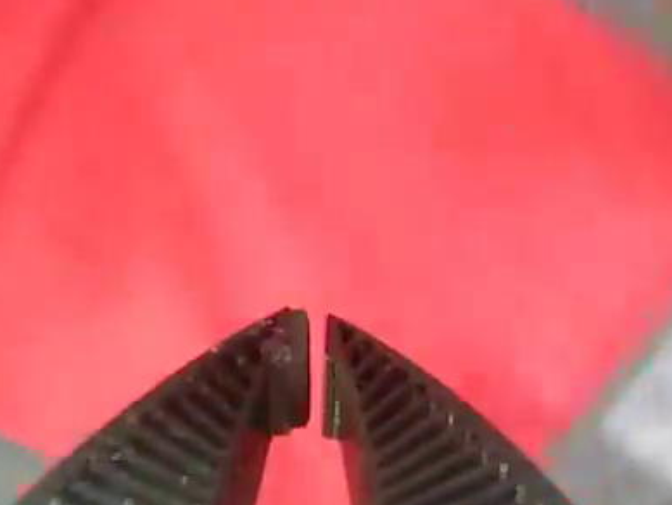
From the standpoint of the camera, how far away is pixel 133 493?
9.2cm

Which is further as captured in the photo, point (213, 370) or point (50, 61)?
point (50, 61)

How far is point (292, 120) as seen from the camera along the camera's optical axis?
0.18 meters

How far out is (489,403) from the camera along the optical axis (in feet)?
0.69

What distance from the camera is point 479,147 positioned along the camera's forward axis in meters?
0.18

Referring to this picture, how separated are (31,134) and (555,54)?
12.2 centimetres

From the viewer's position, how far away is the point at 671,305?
196 mm

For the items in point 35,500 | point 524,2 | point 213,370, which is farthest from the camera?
point 524,2

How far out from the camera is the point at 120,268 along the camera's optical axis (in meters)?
0.20

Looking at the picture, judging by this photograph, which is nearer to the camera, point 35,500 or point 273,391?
point 35,500

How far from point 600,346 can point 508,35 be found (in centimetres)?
8.5

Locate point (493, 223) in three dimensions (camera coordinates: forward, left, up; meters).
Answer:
(0.188, -0.038, 0.007)

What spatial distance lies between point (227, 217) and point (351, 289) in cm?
3.6

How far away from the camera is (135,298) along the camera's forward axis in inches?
7.94

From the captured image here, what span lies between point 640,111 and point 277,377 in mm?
108

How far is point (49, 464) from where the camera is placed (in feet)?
0.74

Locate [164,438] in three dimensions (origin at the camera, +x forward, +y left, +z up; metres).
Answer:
(0.102, 0.022, -0.024)

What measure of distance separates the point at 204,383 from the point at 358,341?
27mm

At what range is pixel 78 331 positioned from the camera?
0.678 feet

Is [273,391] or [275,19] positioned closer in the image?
[273,391]

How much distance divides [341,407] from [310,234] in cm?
7.7

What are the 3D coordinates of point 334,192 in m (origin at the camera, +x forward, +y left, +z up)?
(0.187, 0.000, 0.014)

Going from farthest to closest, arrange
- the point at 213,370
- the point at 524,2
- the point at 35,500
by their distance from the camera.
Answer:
the point at 524,2, the point at 213,370, the point at 35,500
